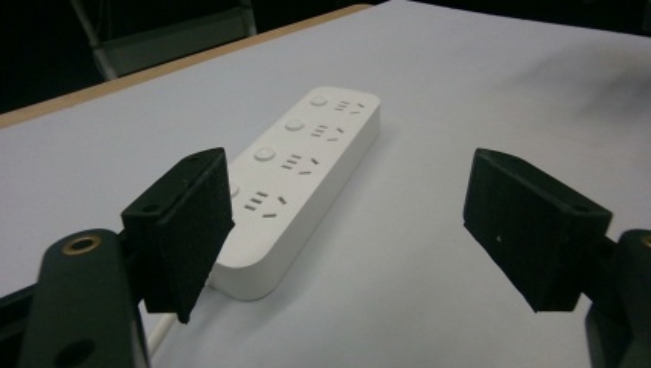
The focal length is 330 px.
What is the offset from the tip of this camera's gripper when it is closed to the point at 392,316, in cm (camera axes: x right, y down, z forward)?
(3.0, 7.5, 6.8)

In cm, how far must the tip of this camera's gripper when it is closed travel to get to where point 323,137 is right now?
15.0

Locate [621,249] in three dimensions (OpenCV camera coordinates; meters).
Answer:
(0.058, 0.013, 0.065)

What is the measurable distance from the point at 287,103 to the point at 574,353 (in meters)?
0.311

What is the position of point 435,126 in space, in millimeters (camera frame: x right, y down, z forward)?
(102, -54, 311)

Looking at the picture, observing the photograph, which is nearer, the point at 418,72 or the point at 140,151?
the point at 140,151

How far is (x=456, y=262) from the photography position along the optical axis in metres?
0.198

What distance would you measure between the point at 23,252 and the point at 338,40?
45.5 centimetres

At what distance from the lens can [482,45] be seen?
46.4cm

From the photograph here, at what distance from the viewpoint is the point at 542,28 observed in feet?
1.640

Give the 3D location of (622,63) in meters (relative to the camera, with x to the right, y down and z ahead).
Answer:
(0.350, -0.142, 0.390)

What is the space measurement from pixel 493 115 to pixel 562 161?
0.080 metres

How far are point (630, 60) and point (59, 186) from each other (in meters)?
0.615

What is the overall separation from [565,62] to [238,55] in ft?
1.412

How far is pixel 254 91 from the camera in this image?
39.2 centimetres

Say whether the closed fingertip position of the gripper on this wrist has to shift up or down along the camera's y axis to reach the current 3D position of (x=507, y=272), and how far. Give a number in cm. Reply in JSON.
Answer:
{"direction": "down", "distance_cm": 2.8}

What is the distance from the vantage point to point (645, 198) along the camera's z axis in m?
0.227

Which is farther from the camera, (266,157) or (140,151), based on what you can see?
(140,151)

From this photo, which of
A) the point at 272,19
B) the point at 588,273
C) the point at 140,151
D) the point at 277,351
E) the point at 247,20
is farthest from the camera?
the point at 272,19

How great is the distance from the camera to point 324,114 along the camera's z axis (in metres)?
0.281

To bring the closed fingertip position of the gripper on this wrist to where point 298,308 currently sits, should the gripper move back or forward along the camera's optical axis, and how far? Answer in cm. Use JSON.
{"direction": "forward", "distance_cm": 7.4}

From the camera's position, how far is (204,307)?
0.609 feet

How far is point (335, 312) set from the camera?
0.588 ft

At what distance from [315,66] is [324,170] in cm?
25.8

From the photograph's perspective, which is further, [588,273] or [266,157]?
[266,157]

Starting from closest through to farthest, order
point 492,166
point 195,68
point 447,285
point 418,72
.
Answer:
point 492,166
point 447,285
point 418,72
point 195,68

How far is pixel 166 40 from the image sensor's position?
1.840m
